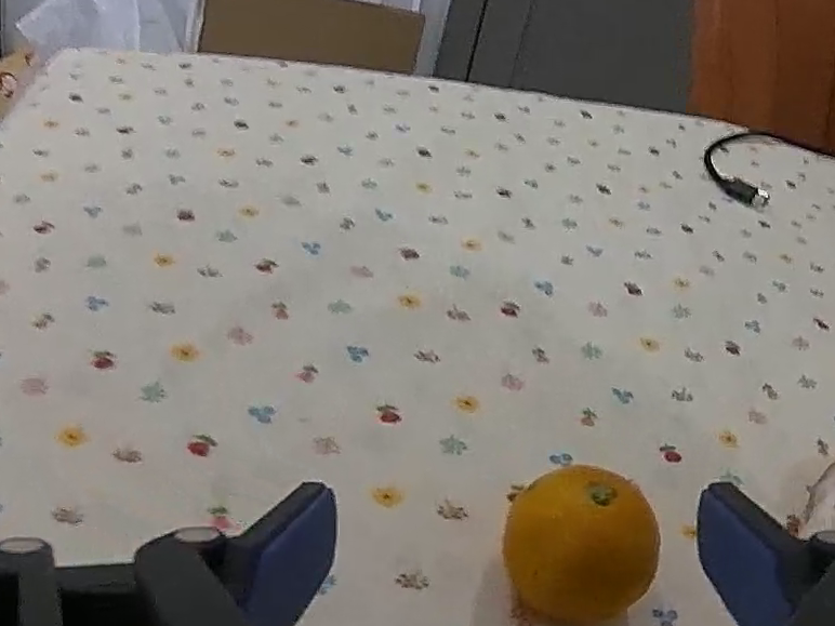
| required jaw opening for the orange seen at x=581, y=543 (centimetres) | 3.7 |
| viewer distance to the orange seen at x=581, y=543 (centimetres) | 17.8 |
